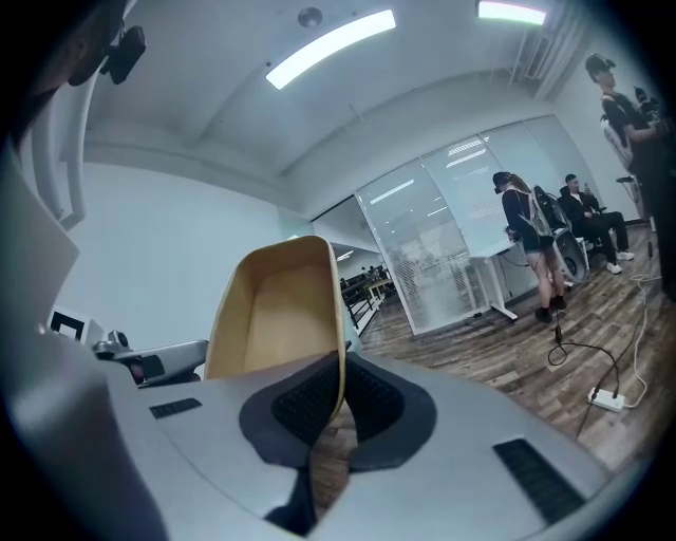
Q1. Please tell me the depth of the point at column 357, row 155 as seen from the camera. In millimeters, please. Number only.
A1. 2573

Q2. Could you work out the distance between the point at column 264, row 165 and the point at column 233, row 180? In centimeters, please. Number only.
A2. 89.5

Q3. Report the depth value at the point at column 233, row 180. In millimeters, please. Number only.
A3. 2002

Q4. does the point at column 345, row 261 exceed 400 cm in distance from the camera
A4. yep

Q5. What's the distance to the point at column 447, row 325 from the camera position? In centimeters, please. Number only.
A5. 217.8

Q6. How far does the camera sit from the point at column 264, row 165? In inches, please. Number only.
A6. 102.4

